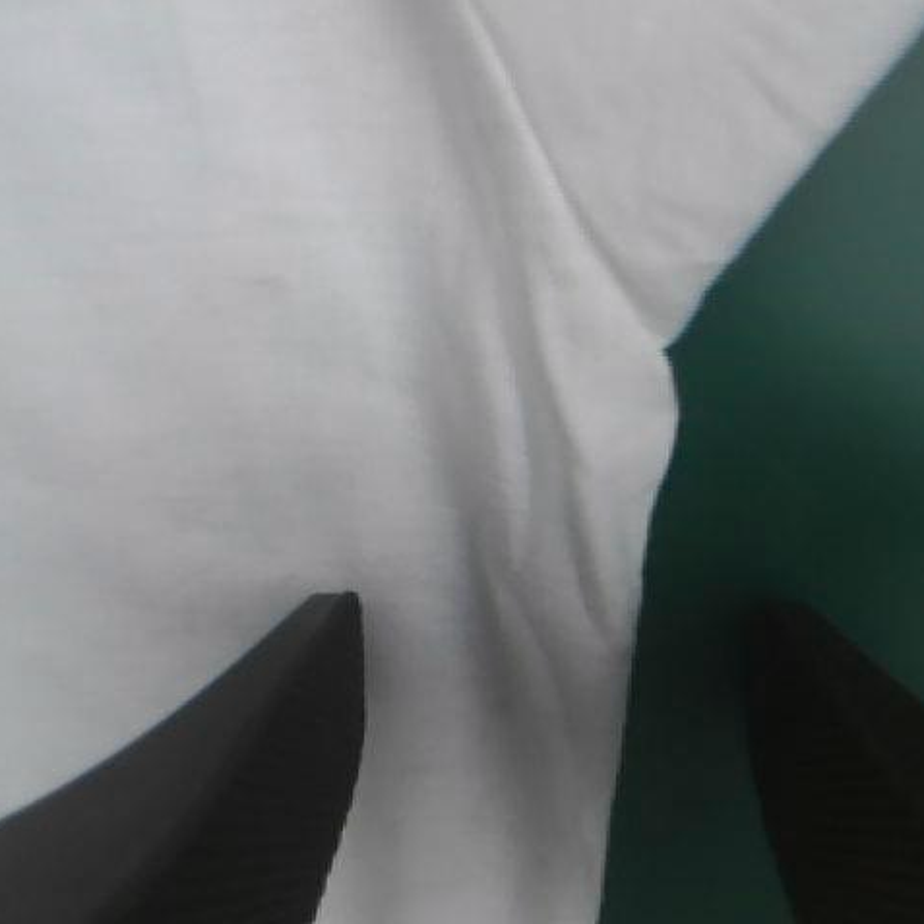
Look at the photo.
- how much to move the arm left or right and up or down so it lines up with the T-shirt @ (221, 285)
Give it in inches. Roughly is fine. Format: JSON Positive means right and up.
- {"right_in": -2, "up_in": 2}
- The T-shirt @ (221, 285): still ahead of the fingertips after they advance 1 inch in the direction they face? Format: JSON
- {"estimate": false}
